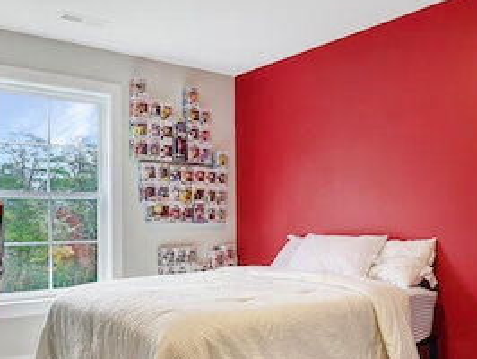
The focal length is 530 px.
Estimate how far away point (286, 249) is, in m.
4.15
